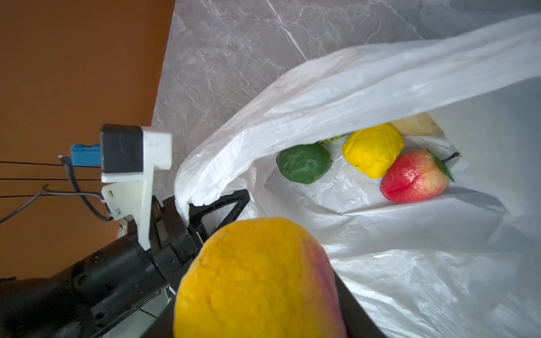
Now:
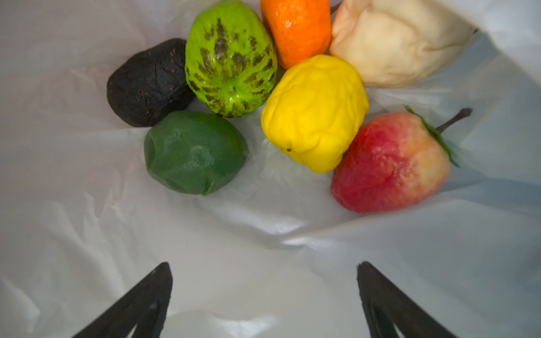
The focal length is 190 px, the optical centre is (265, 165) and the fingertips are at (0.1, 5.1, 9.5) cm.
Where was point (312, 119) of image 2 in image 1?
[370, 154]
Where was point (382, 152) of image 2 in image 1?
[407, 171]
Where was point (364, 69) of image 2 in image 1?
[400, 129]
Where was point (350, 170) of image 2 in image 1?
[390, 179]
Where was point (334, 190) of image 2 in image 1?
[381, 188]
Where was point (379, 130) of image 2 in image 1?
[407, 160]
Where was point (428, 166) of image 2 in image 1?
[431, 179]
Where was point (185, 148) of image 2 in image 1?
[304, 160]
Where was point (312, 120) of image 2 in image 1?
[370, 154]
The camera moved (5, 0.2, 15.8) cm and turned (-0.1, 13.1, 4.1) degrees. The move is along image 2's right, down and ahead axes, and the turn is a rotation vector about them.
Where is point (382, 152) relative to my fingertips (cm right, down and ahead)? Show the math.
Match in image 1: (407, 171)
Lens distortion: small
Without the rotation = (407, 171) rotated by (0.1, -13.1, -4.1) degrees = (348, 162)
Shift in x = 348 − 382 = -34 px
Pixels from centre = 348 − 265 = 83 px
Depth = (focal length × move right − pixels from centre × move ahead) / shift = (190 × 5 − 83 × 15.8) / (-34) = (950 − 1311.4) / (-34) = -361.4 / (-34) = 10.6 cm
Right of the camera = (x − centre x) × depth / focal length = (382 − 265) × 10.6 / 190 = 6.5 cm
Down from the camera = (y − centre y) × depth / focal length = (152 − 165) × 10.6 / 190 = -0.7 cm
Offset = (right, down, depth) − fingertips = (6.5, -0.7, 10.6) − (0.1, 5.1, 9.5) = (6.4, -5.8, 1.1) cm
Between the fingers? no
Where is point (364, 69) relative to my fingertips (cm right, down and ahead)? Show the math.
Match in image 1: (400, 129)
Lens distortion: small
Without the rotation = (400, 129) rotated by (0.1, -13.1, -4.1) degrees = (341, 126)
Shift in y = 126 − 69 = 57 px
Pixels from centre = 126 − 165 = -39 px
Depth = (focal length × move down − pixels from centre × move ahead) / shift = (190 × 0.2 − (-39) × 15.8) / 57 = (38 − (-616.2)) / 57 = 654.2 / 57 = 11.5 cm
Right of the camera ≈ 6.0 cm
Down from the camera ≈ -5.5 cm
Offset = (right, down, depth) − fingertips = (6.0, -5.5, 11.5) − (0.1, 5.1, 9.5) = (5.9, -10.6, 2.0) cm
Between the fingers? no
